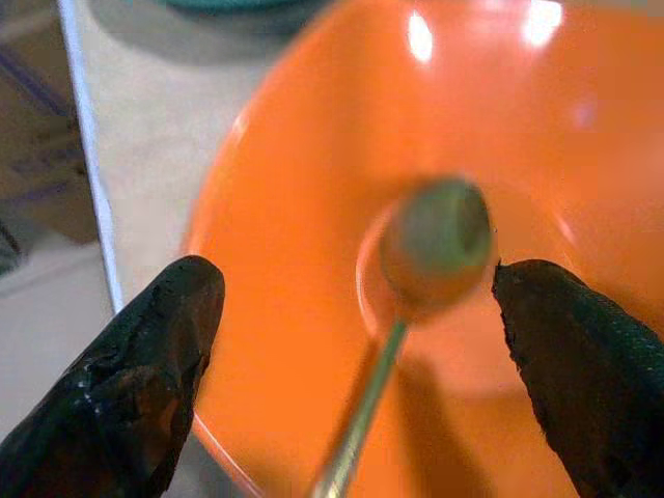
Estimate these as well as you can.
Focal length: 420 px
Estimate how far from the lens pixel column 91, row 414 is. (in inches)
=> 2.2 inches
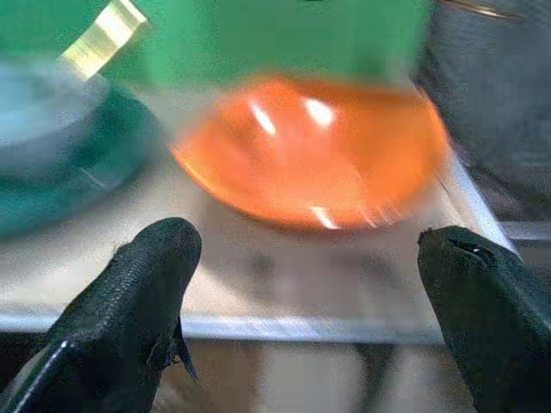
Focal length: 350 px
Estimate how far from the lens pixel column 194, row 38 is. (in inches)
=> 15.0 inches
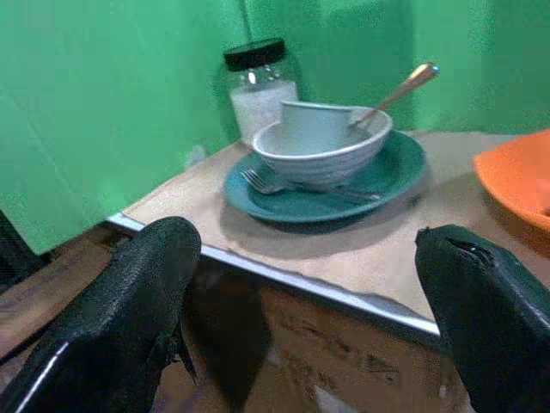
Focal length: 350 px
Estimate how far from the lens pixel column 438, row 33 is. (in inches)
=> 15.8 inches
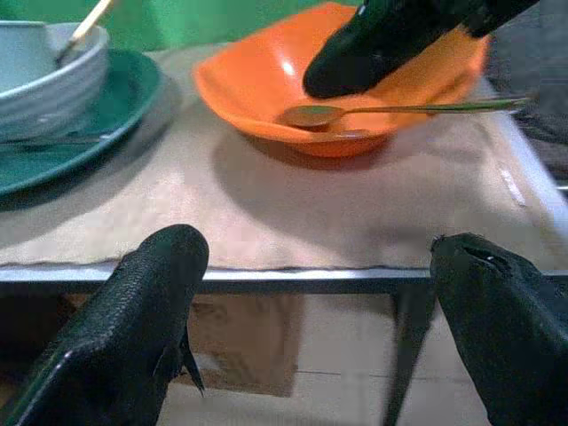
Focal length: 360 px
Estimate how far from the lens pixel column 283, row 177 is. (in inches)
=> 9.3 inches
